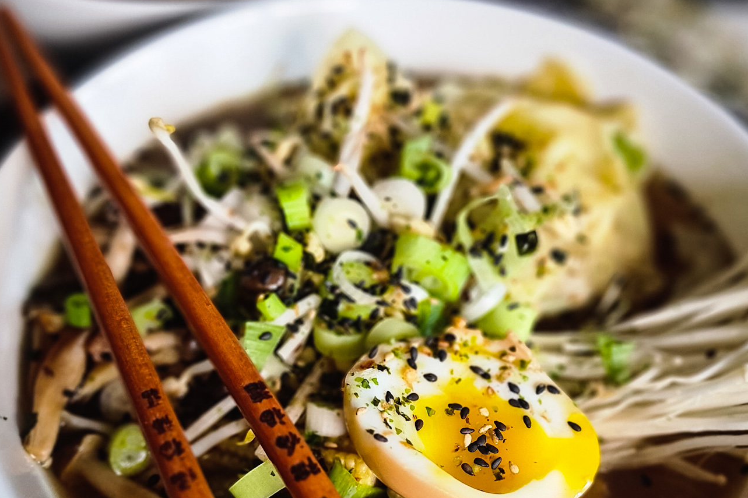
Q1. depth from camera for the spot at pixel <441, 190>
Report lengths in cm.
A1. Looks like 28 cm.

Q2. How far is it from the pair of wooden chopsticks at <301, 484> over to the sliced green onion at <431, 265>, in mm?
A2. About 71 mm.

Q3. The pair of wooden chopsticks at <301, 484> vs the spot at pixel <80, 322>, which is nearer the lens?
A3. That's the pair of wooden chopsticks at <301, 484>.

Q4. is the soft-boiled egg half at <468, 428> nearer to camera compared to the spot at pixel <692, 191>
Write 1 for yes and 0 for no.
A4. 1

